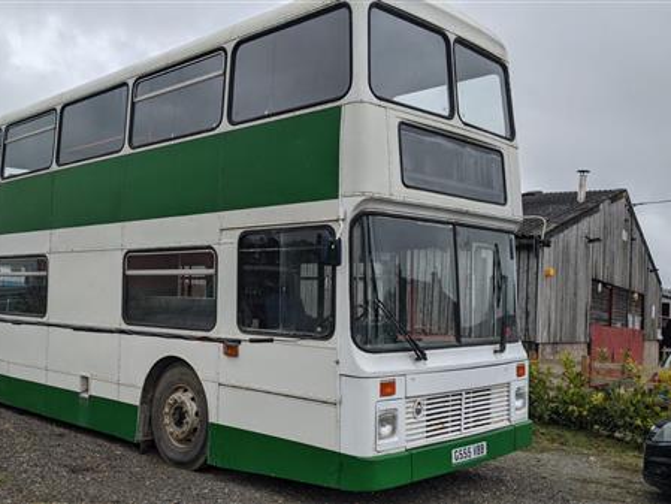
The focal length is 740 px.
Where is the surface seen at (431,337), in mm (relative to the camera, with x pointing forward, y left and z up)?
(6537, -831, -742)

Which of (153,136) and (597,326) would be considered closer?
(153,136)

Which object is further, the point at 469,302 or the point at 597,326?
the point at 597,326

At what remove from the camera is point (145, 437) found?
8076 mm

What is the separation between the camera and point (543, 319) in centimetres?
2069

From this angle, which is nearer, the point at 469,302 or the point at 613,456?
the point at 469,302

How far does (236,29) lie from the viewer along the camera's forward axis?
7.32 metres

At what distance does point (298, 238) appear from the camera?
6.40 m

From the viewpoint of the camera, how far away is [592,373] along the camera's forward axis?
37.6ft

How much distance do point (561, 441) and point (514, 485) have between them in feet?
9.74

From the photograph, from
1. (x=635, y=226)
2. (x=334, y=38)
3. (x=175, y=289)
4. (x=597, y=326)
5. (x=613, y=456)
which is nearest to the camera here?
(x=334, y=38)

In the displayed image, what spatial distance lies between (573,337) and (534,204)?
18.0 feet

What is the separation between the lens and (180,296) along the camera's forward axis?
7.59 metres

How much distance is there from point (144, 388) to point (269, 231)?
8.52 ft

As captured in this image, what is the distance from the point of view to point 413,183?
634cm

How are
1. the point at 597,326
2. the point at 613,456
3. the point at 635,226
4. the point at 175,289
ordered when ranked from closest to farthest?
the point at 175,289, the point at 613,456, the point at 597,326, the point at 635,226

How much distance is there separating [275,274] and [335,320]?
0.86m

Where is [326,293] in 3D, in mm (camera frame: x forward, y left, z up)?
(6103, 75, -343)

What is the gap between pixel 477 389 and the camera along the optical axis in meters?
6.90

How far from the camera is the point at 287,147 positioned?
21.5ft

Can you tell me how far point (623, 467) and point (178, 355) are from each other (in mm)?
5481

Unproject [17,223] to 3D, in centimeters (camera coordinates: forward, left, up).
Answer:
(1047, 458, 41)

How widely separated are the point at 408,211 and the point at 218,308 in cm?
209
